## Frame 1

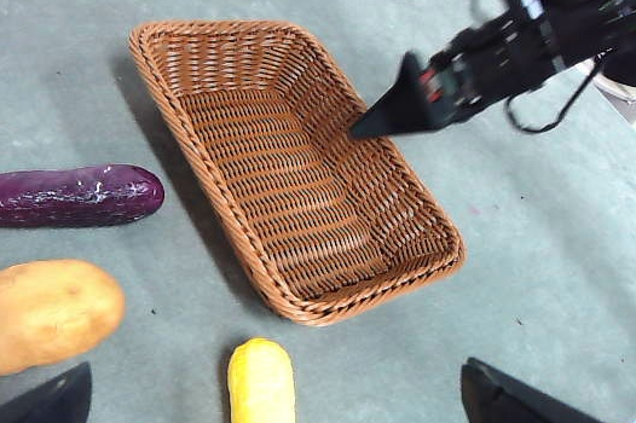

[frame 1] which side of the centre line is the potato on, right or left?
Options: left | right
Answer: left
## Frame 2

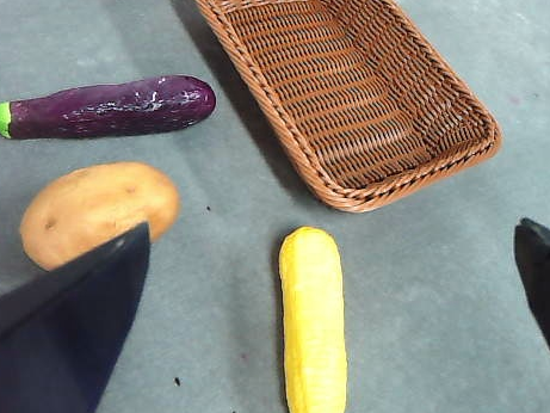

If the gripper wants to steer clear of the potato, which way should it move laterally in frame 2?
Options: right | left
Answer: right
